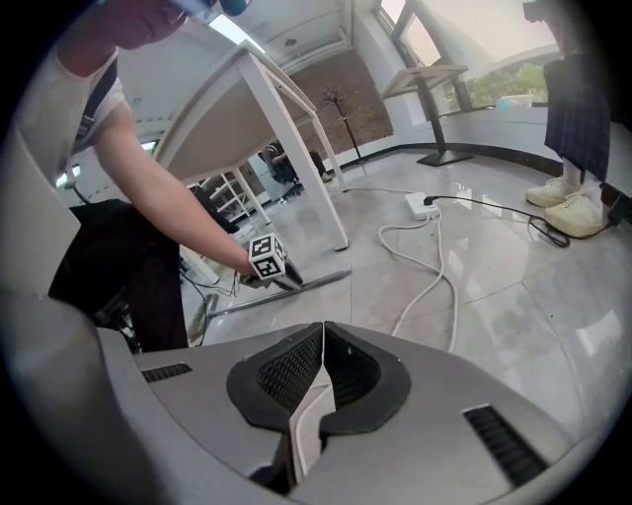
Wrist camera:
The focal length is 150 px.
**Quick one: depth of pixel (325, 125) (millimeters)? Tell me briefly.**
Maybe 2597 millimetres.

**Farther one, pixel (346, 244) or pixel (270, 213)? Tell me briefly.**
Pixel (270, 213), it's more distant.

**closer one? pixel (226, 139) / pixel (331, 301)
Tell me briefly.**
Pixel (331, 301).

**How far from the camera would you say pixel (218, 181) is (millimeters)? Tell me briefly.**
It's about 3176 millimetres away.

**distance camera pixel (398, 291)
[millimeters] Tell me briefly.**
I'd estimate 317 millimetres.

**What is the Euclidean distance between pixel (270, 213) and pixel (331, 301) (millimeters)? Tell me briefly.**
~2016 millimetres

